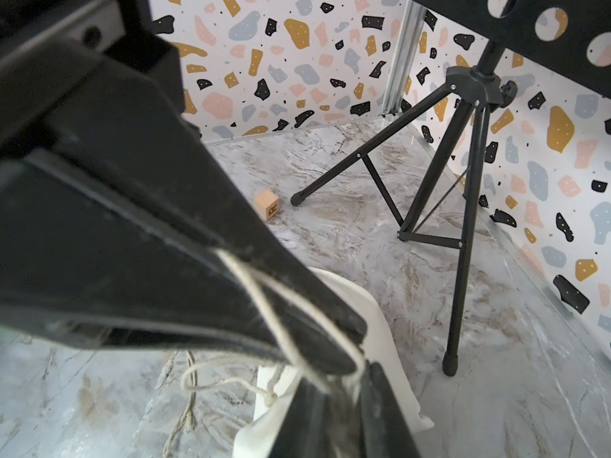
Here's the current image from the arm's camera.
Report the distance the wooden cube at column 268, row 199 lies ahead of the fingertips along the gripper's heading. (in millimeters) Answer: Around 384 mm
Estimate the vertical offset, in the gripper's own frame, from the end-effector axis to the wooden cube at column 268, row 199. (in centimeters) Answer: 13.6 cm down
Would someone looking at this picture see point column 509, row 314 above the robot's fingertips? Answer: Yes
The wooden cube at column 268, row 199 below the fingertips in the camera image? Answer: No
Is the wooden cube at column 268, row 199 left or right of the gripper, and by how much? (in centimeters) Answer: 12.4 cm left
